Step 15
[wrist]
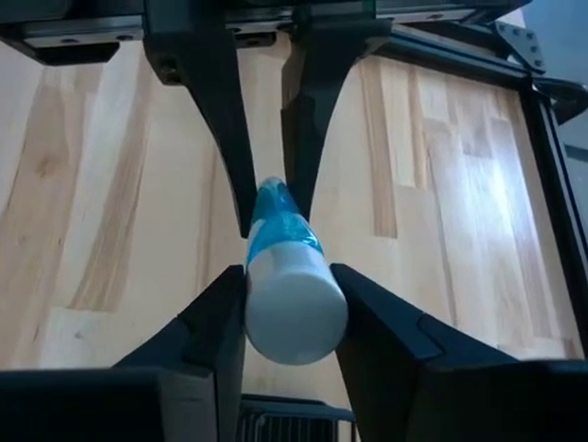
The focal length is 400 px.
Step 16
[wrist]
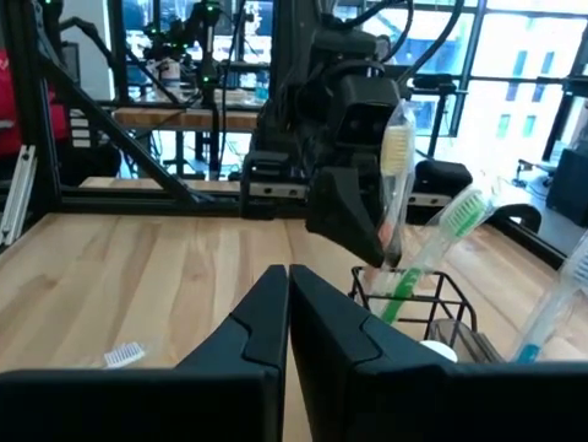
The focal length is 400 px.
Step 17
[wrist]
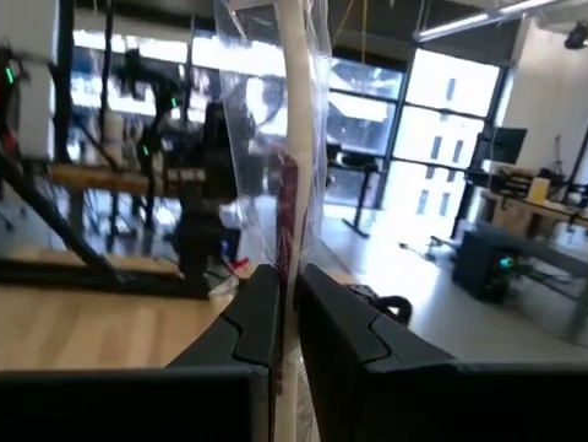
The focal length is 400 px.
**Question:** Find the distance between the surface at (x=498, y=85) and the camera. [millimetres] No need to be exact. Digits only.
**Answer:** 4839

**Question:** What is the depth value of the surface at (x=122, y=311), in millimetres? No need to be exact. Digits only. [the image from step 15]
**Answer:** 258

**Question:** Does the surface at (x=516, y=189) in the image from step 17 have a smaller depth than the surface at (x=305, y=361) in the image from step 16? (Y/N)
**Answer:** N

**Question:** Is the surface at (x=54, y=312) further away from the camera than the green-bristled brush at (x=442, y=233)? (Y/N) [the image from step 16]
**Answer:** Y

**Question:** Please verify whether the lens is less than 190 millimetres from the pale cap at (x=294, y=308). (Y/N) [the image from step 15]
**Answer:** Y

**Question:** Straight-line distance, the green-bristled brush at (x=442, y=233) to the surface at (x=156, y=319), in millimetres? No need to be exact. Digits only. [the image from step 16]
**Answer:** 282

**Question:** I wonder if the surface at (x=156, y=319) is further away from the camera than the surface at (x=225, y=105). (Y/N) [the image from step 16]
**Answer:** N

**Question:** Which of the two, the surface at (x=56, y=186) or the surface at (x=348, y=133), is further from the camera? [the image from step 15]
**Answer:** surface at (x=348, y=133)

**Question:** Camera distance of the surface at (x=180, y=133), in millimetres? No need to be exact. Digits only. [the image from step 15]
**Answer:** 316

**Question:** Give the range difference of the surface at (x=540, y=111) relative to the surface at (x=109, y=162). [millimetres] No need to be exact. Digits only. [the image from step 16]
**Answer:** 2815

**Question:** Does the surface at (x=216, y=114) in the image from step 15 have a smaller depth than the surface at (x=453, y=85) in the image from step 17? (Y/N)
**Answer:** Y

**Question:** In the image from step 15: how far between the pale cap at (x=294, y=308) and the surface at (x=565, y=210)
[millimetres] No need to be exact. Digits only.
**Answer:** 431

